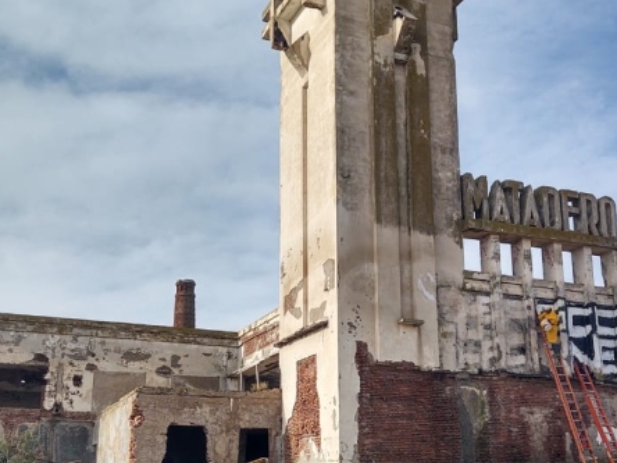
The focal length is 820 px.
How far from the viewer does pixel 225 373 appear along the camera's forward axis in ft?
87.7

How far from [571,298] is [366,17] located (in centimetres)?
814

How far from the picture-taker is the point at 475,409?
17.3 metres

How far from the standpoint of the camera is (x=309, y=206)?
738 inches

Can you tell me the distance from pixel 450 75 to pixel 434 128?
154cm

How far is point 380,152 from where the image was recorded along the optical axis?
18092mm

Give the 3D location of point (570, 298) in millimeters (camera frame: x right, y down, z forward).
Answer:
(6234, 1584, 19188)

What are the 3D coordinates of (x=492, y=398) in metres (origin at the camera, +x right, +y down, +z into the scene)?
(4.02, 3.64, 17.51)

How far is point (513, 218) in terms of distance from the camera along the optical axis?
63.4 feet

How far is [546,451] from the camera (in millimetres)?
17596

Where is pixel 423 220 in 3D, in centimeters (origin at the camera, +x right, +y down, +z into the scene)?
(255, -24, 1815)

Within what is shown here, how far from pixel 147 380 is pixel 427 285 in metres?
11.8

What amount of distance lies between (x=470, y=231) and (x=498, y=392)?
376 centimetres

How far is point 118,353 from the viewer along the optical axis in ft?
84.7

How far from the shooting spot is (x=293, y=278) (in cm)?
1902

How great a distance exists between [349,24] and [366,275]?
5864 mm

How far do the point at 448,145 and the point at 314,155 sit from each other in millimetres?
3140

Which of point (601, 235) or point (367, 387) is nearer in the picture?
point (367, 387)

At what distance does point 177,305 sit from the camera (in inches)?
1148

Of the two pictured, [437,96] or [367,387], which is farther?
[437,96]
